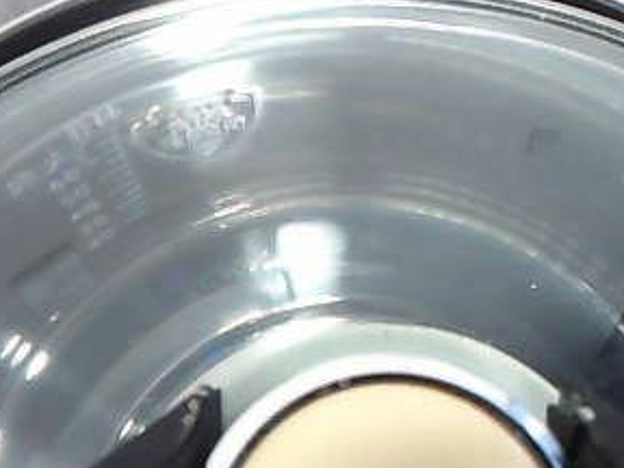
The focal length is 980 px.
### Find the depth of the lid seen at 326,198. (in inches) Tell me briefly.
It's 7.7 inches away.

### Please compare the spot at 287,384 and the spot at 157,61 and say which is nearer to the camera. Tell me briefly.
the spot at 287,384

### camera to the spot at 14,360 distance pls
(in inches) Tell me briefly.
Its depth is about 7.6 inches.

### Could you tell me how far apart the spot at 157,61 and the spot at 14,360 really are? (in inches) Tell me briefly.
Around 2.5 inches, point to point.

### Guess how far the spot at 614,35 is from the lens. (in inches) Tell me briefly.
Estimated at 7.1 inches.

